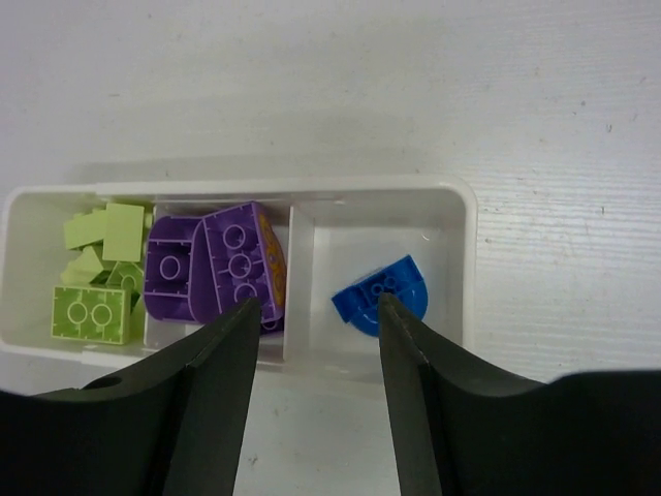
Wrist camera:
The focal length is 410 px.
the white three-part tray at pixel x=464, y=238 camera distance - 6.8in
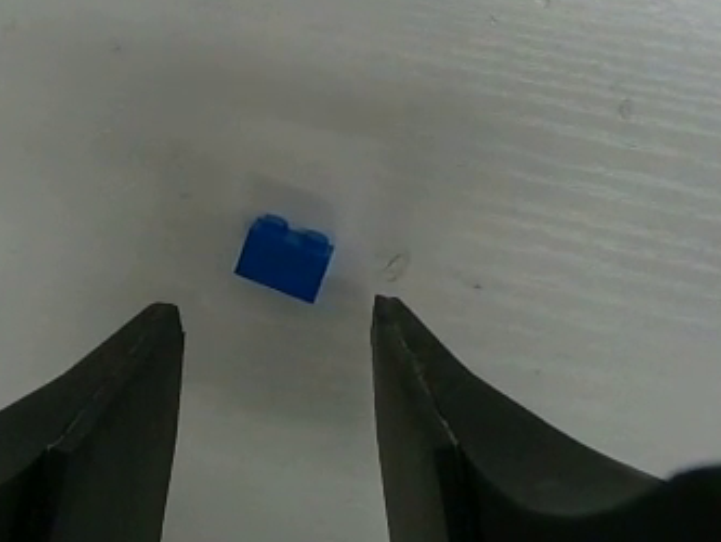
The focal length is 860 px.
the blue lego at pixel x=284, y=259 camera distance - 6.2in
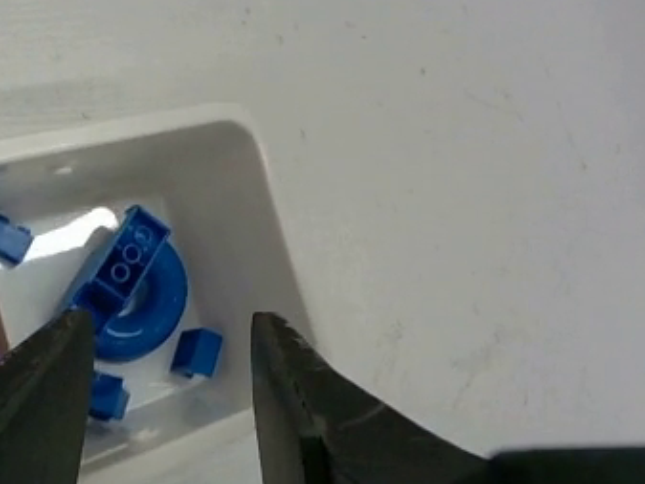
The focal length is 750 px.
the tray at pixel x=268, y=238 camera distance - 9.5in
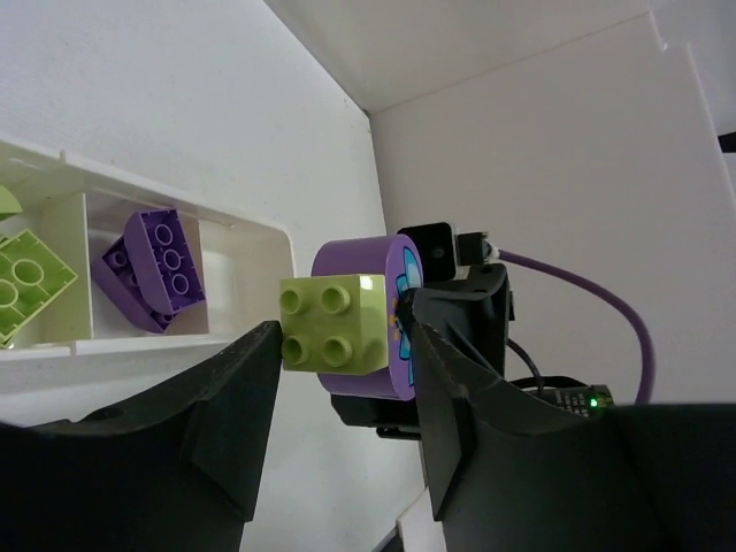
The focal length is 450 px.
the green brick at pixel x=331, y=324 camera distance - 5.6in
